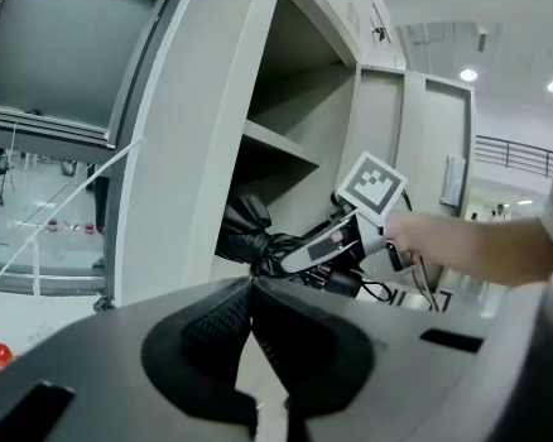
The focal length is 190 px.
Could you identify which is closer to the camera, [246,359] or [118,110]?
[246,359]

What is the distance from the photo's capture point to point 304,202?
42.7 cm

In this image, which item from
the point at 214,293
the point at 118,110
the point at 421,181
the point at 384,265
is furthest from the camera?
the point at 118,110

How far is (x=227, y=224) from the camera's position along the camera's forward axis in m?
0.286

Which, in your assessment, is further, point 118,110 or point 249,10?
point 118,110

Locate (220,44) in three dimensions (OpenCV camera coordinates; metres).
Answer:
(-0.056, -0.188, 0.144)

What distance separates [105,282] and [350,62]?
1186 mm

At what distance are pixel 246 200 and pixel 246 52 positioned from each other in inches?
7.68

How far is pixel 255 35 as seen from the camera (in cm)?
13.2

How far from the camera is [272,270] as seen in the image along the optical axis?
28.4 cm

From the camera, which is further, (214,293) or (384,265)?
(384,265)

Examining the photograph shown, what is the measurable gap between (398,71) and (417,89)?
0.170ft

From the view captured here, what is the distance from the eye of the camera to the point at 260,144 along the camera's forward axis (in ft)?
0.944

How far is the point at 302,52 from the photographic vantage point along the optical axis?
0.310 m

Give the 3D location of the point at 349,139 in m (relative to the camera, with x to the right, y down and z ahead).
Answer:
(0.145, -0.153, 0.342)

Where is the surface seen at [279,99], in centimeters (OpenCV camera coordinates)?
(1.7, -33.3, 45.8)

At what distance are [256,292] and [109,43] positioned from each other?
96.5 cm

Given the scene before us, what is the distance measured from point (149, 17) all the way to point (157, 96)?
1.897ft

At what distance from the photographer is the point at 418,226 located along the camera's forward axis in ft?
0.762

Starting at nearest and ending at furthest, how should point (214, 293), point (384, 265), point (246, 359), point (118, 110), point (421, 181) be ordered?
point (214, 293), point (384, 265), point (421, 181), point (246, 359), point (118, 110)

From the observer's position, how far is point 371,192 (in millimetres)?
217

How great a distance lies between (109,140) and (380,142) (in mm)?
851

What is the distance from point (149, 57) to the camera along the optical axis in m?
0.456
